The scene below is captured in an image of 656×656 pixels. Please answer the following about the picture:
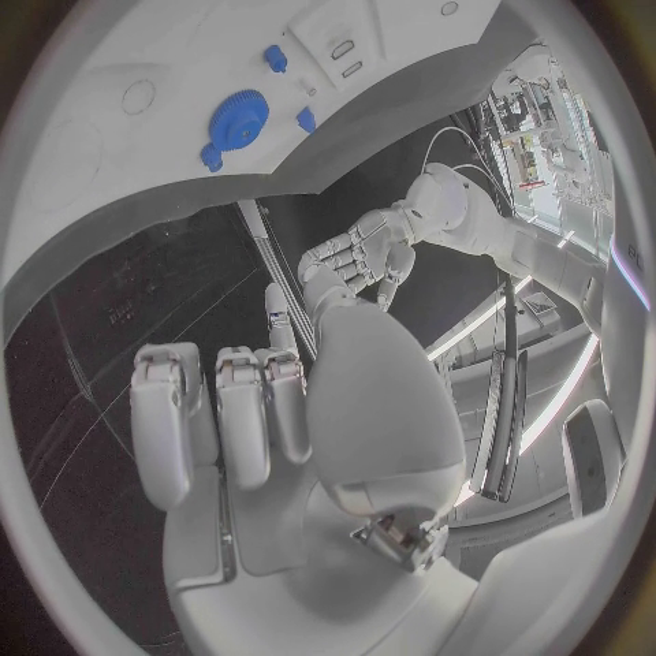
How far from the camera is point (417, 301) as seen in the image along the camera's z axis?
1047mm

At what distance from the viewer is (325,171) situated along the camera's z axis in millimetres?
444

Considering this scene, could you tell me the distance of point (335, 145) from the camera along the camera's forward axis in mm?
318

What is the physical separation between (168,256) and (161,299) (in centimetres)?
12.4

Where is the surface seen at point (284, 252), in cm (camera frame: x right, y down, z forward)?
(-20.0, -33.0, 95.5)

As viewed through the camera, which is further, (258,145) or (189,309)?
(189,309)

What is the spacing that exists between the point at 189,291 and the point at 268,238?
1.653 feet

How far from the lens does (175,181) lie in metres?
0.137

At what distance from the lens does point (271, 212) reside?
34.88 inches

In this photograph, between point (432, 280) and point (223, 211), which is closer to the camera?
point (223, 211)

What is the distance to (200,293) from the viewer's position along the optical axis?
1.905ft

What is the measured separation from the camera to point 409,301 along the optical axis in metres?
1.048

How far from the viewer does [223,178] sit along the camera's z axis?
0.201 m

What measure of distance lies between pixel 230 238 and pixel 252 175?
1.689 feet

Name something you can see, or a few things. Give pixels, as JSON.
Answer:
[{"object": "gear", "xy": [242, 116]}]

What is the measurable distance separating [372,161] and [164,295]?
0.973 meters

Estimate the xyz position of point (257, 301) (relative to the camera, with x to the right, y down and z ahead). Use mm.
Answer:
(-276, -92, 760)

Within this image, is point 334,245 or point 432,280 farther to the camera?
point 432,280
